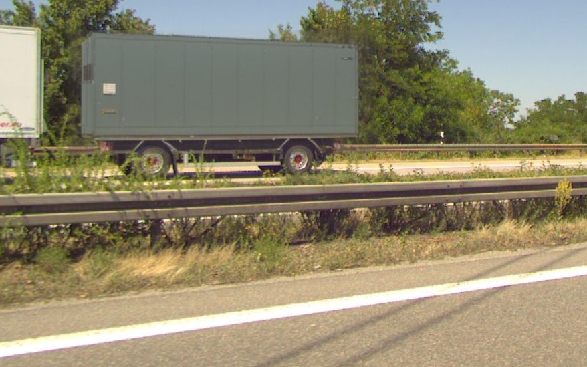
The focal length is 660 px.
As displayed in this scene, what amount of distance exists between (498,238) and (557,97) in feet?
120

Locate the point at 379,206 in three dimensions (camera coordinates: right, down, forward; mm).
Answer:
(1166, 289, 8805)

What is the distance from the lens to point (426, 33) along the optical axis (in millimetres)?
34873

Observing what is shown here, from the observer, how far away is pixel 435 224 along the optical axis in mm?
8964

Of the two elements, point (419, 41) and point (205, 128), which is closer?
point (205, 128)

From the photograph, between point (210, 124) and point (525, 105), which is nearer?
point (210, 124)

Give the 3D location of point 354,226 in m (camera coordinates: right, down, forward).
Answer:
(0.80, 0.52, 8.44)

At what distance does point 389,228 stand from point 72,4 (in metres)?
22.8

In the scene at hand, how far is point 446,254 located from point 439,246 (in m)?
0.29

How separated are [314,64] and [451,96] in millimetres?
17484

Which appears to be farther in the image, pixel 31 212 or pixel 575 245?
pixel 575 245

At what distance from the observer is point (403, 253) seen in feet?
25.2

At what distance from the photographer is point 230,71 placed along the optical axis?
762 inches

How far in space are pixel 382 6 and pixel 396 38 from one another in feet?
15.3

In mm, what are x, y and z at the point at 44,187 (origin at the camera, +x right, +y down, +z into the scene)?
(-2470, 19, 6933)

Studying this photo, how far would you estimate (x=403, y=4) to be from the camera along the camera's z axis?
35.5 meters

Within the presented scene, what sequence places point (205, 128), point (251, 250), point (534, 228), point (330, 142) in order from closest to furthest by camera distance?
point (251, 250) → point (534, 228) → point (205, 128) → point (330, 142)

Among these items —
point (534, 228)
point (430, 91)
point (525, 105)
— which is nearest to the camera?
point (534, 228)

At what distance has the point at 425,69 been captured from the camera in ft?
115

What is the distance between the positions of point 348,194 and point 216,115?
11740mm

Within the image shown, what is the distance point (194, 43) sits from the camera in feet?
62.0

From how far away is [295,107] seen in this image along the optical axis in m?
20.4

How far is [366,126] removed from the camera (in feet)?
70.1
